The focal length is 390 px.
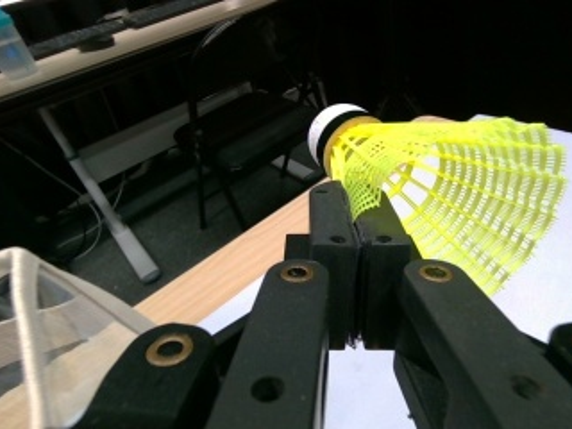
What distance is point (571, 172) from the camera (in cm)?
41.9

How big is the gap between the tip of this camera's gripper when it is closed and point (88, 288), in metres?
0.14

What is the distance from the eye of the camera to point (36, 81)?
98.4 centimetres

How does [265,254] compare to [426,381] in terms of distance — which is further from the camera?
[265,254]

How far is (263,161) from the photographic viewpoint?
117.7 cm

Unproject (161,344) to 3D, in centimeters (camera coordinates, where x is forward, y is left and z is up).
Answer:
(6.2, 1.9, -2.0)

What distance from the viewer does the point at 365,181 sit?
103mm

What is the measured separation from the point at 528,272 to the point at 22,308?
362 mm

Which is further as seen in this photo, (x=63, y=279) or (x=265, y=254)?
(x=265, y=254)

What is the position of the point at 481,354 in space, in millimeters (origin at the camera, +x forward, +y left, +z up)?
(52, -27, -20)

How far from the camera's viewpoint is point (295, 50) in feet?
3.82

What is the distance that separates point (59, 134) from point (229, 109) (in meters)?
0.59

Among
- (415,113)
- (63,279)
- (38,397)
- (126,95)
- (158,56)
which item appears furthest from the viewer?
(126,95)

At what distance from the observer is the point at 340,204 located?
0.10 m

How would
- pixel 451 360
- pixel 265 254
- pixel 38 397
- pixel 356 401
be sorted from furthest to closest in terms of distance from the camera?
pixel 265 254 > pixel 356 401 > pixel 38 397 > pixel 451 360

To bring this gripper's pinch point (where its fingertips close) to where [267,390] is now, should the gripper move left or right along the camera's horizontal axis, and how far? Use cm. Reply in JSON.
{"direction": "left", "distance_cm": 2.2}

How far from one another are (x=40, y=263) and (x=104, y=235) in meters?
1.72

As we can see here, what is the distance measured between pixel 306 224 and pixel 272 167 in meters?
1.35

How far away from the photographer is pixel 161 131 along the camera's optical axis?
163.1cm

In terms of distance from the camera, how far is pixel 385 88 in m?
1.43

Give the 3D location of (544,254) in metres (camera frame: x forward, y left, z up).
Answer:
(0.341, -0.241, -0.037)

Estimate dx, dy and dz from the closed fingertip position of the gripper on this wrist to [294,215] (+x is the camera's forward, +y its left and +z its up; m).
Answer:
(0.395, 0.008, 0.001)

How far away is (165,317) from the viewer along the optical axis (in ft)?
1.38

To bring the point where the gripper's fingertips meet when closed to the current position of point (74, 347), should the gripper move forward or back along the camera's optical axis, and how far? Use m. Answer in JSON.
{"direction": "forward", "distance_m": 0.088}

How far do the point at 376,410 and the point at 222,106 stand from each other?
4.218ft

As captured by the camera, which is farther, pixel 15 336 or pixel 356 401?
pixel 356 401

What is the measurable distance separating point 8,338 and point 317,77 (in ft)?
3.93
